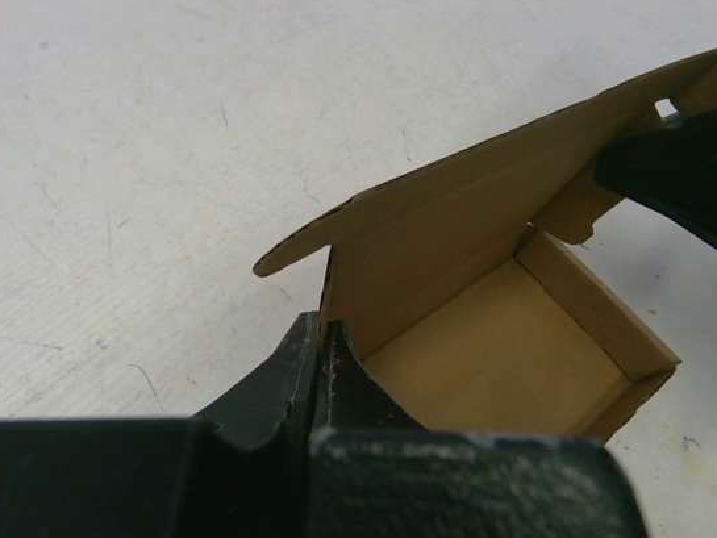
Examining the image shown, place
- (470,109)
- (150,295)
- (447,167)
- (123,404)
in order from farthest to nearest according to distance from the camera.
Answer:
(470,109)
(150,295)
(123,404)
(447,167)

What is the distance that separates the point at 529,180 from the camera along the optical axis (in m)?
0.164

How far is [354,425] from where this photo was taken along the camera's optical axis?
0.074m

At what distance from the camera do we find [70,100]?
0.265m

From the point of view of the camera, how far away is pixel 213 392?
20.8cm

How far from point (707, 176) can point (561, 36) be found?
224mm

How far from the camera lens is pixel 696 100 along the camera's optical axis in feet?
0.516

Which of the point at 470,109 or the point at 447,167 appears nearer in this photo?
the point at 447,167

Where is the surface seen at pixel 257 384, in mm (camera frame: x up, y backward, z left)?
(-21, -93, 18)

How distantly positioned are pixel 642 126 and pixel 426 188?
9.7 centimetres

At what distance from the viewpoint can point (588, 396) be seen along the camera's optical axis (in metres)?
0.224

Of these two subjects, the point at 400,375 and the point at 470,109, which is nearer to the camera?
the point at 400,375

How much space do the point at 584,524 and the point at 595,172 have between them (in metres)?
0.178

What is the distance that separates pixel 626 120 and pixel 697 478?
0.157 metres

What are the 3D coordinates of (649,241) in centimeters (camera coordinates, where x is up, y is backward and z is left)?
(1.4, -27.4, -15.2)

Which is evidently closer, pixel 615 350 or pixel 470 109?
pixel 615 350

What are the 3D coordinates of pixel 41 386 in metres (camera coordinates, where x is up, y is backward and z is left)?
(-0.047, -0.200, 0.126)

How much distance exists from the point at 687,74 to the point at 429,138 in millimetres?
150

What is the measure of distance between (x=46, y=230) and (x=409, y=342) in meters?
0.172

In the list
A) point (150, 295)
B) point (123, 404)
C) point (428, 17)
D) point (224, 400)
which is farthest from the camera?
point (428, 17)

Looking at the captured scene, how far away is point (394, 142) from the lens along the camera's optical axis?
0.923 ft

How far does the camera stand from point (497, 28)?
337 millimetres

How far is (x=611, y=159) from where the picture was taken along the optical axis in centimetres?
17.8
